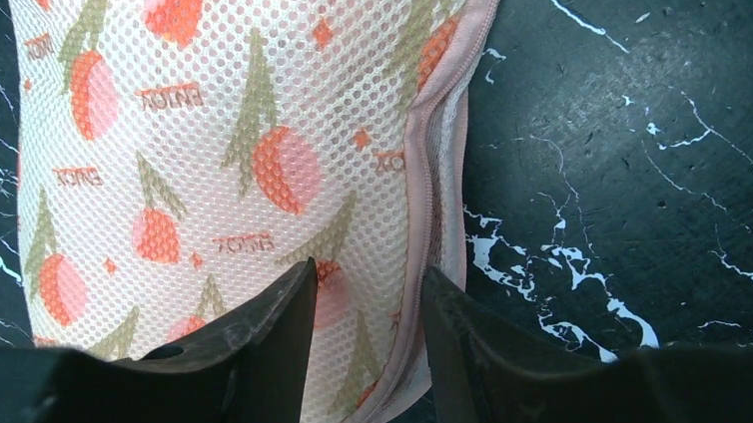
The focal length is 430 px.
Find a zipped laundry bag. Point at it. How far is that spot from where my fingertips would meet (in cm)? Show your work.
Where the fingertips would meet: at (367, 273), depth ≈ 14.9 cm
Zipped laundry bag: at (207, 155), depth ≈ 13.7 cm
Forward = object depth − fingertip depth = 13.7 − 14.9 = -1.2 cm
Right of the fingertips ≈ -5.1 cm
Down from the fingertips ≈ -3.9 cm
Straight-line distance = √(forward² + right² + down²) = √((-1.2)² + (-5.1)² + (-3.9)²) = 6.5 cm
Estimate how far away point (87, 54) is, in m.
0.133
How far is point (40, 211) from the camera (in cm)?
16.1
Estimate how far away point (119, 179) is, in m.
0.146
